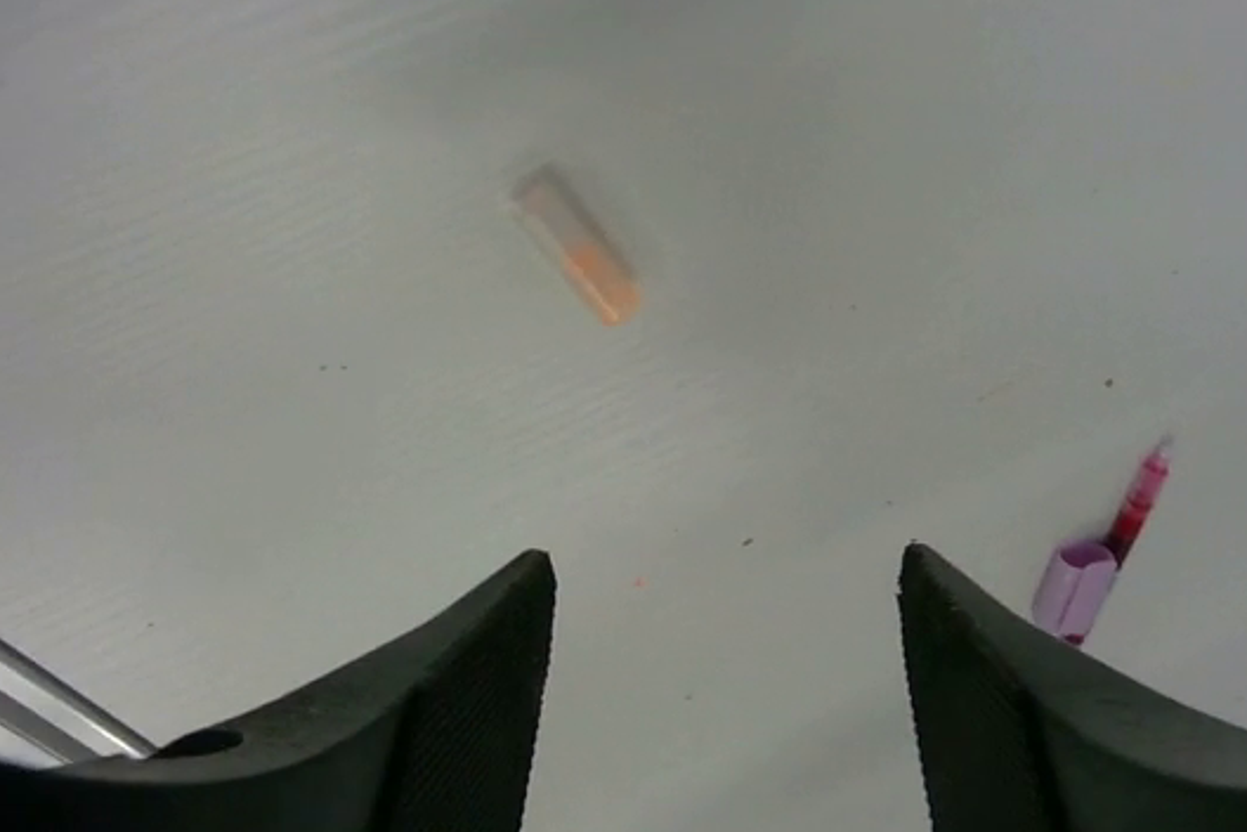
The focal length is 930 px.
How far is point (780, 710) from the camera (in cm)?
38.8
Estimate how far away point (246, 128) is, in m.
0.198
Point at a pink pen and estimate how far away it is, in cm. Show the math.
Position in the image: (1153, 469)
Edges: (1113, 553), (1170, 439)
Apparent span = sqrt((1170 - 1113)^2 + (553 - 439)^2) = 127 px
True span ≈ 5.2 cm
Depth = focal length * true span / apparent span = 930 * 5.2 / 127 = 38.1 cm
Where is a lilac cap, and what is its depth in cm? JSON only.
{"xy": [1080, 573], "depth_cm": 36.3}
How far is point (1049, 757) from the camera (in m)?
0.076
